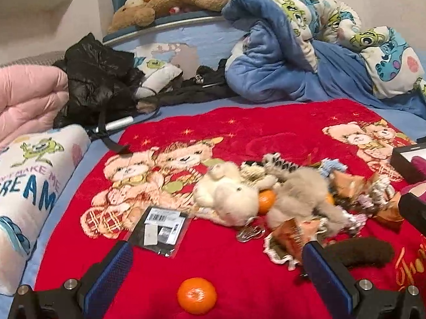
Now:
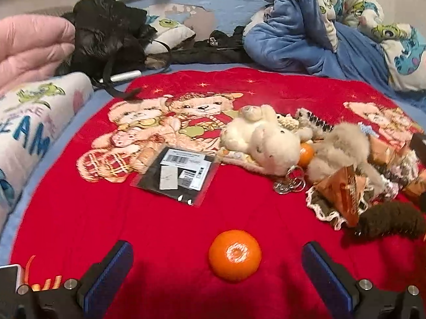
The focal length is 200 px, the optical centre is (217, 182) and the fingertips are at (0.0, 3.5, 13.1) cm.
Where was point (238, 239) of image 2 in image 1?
[197, 285]
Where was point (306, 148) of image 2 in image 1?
[267, 197]
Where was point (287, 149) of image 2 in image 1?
[243, 205]
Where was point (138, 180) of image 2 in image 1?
[128, 237]
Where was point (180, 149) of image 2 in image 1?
[160, 208]
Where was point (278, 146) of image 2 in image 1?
[234, 203]
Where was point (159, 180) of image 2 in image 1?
[143, 237]
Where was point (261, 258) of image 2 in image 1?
[216, 298]
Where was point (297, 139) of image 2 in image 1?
[255, 192]
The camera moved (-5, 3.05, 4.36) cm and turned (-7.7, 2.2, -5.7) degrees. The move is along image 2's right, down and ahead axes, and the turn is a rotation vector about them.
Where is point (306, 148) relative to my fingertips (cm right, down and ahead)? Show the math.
Same point in image 1: (267, 197)
Lens distortion: too large to triangulate
Estimated depth ≈ 21.4 cm
Right of the camera ≈ 10.4 cm
Down from the camera ≈ -3.9 cm
From the fingertips = (right, down, depth) - fingertips = (10.4, -3.9, 21.4) - (0.0, 3.5, 13.1) = (10.4, -7.4, 8.3) cm
Between the fingers? no
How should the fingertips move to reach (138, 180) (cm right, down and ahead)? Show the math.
Same point in image 1: (128, 237)
Lens distortion: too large to triangulate
Estimated depth ≈ 20.1 cm
Right of the camera ≈ -8.3 cm
Down from the camera ≈ -0.2 cm
From the fingertips = (right, down, depth) - fingertips = (-8.3, -0.2, 20.1) - (0.0, 3.5, 13.1) = (-8.3, -3.7, 7.0) cm
Between the fingers? no
